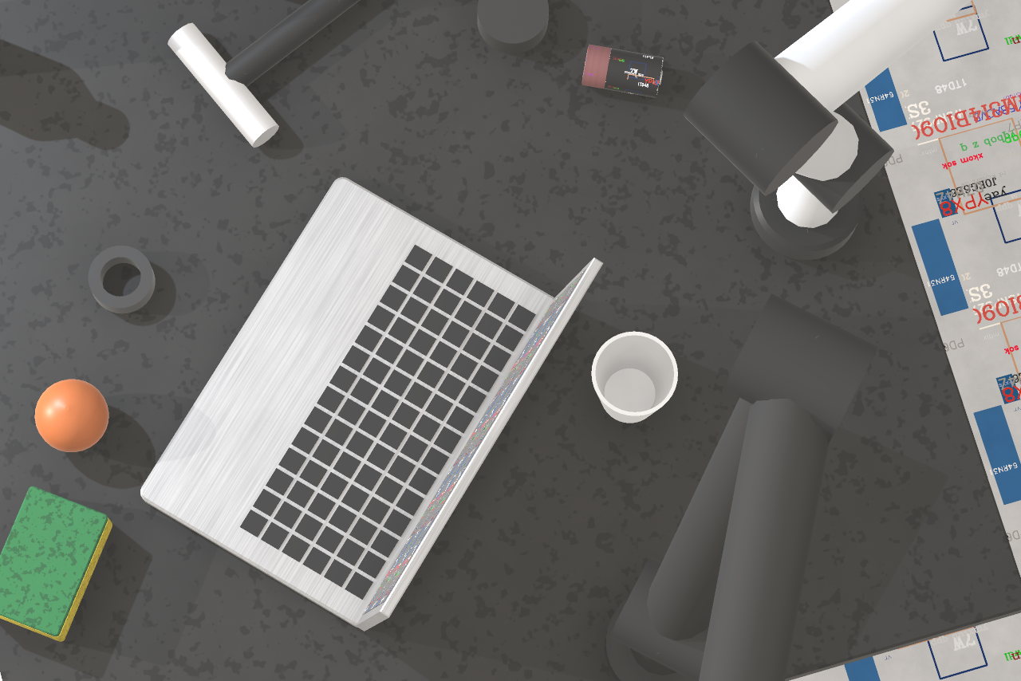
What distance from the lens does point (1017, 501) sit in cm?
328.3

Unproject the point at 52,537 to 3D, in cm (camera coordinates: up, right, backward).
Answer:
(-15.1, -35.0, -233.9)

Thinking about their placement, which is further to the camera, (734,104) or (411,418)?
(411,418)

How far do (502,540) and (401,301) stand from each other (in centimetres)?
20.4

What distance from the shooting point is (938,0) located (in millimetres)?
2028

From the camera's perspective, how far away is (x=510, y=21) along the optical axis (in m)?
2.446

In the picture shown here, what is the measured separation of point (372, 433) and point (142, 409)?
18.2 centimetres

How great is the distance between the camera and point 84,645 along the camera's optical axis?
2358 mm

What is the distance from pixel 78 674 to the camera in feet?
7.718

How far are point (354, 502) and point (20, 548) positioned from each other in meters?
0.258

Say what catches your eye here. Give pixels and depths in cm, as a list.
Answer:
- battery (622, 71): 243.3 cm
- sponge (49, 562): 233.4 cm

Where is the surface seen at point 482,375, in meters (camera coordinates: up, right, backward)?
(-0.028, -0.022, -2.396)

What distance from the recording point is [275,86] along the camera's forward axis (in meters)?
2.460

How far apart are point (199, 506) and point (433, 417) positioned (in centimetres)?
19.4

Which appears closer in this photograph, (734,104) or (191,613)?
(734,104)

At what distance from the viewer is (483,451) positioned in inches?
86.56

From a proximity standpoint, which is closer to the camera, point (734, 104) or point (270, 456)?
point (734, 104)

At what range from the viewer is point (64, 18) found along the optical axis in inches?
97.26
